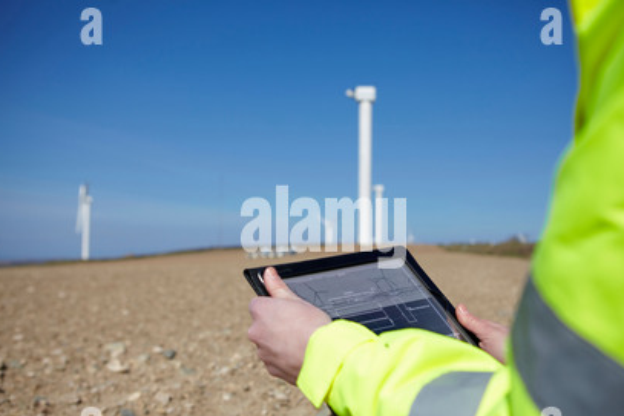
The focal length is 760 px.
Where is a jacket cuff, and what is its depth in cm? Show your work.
Pixel: (328, 356)
Endpoints: (304, 393), (353, 323)
Size in the image = sqrt((353 - 304)^2 + (393 - 323)^2) = 85 px
Actual size: about 10.0 cm
Distance from the camera = focal length * actual size / size in the image = 760 * 10.0 / 85 = 89.4 cm
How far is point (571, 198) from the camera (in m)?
0.684
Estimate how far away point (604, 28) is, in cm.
68.3
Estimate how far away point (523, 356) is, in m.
0.709
